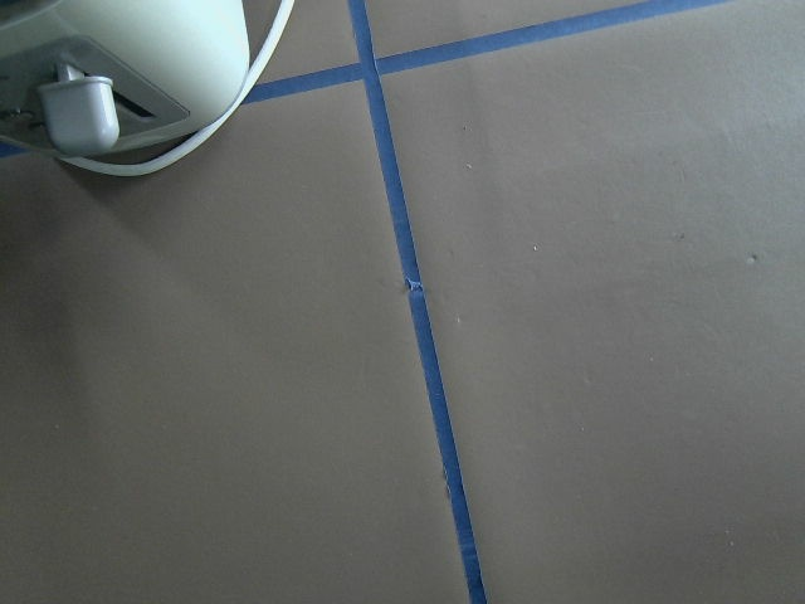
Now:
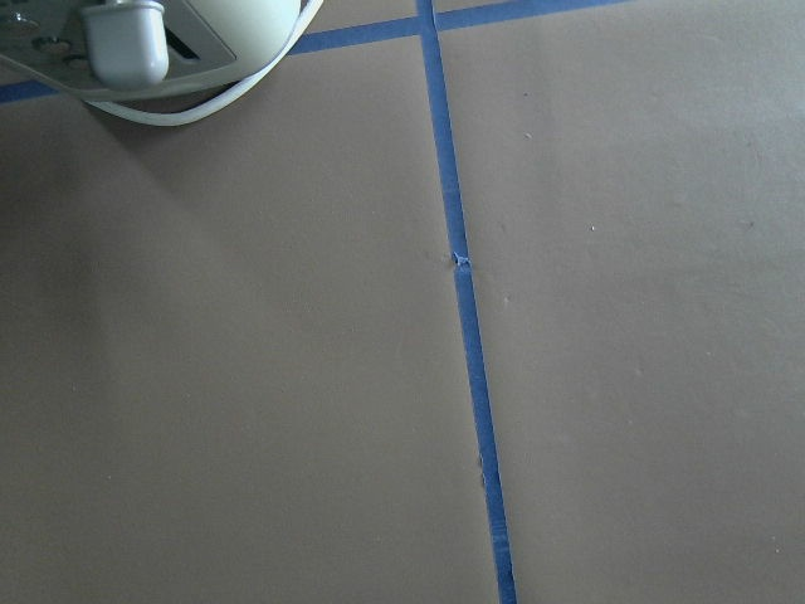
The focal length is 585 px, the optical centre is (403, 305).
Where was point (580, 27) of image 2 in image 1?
[510, 64]
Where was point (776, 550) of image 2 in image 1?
[731, 543]
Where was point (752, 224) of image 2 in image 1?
[683, 236]
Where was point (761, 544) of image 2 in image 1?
[716, 538]
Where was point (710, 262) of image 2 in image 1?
[646, 274]
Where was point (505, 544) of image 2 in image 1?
[472, 551]
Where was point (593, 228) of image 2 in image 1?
[535, 248]
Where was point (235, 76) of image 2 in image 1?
[193, 127]
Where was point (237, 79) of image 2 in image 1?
[194, 130]
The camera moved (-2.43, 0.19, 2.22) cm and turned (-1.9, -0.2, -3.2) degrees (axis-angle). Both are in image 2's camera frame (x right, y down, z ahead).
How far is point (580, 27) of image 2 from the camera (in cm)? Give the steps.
Match in image 1: (510, 64)
Lens distortion: small
With the camera's turn undone = (510, 64) rotated by (1.9, 0.2, 3.2) degrees = (528, 47)
Disparity in x = 528 - 580 = -52 px
Pixels from centre = 528 - 403 = 125 px
Depth = (focal length * move right - pixels from centre * move ahead) / disparity = (585 * (-2.43) - 125 * 2.22) / (-52) = (-1421.55 - 277.5) / (-52) = -1699.05 / (-52) = 32.7 cm
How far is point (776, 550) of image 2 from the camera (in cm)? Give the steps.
Match in image 1: (731, 543)
Lens distortion: small
With the camera's turn undone = (731, 543) rotated by (1.9, 0.2, 3.2) degrees = (716, 539)
Disparity in x = 716 - 776 = -60 px
Pixels from centre = 716 - 403 = 313 px
Depth = (focal length * move right - pixels from centre * move ahead) / disparity = (585 * (-2.43) - 313 * 2.22) / (-60) = (-1421.55 - 694.86) / (-60) = -2116.41 / (-60) = 35.3 cm
